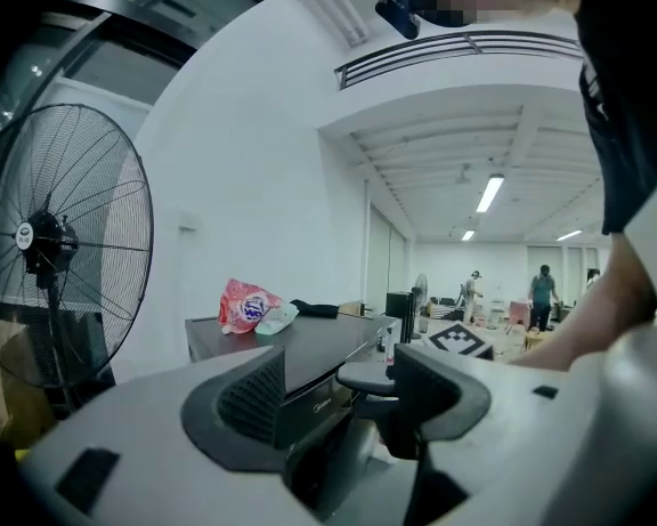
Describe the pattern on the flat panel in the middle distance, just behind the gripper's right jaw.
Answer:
It has a blocky black and white pattern, like a square printed marker.
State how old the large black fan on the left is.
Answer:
The photo doesn't show the fan's age, so I can't tell.
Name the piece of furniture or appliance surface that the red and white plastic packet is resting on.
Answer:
A dark grey, boxy cabinet or appliance.
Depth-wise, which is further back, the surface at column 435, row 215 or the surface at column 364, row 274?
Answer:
The surface at column 435, row 215
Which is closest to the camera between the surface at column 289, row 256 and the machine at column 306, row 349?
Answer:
The machine at column 306, row 349
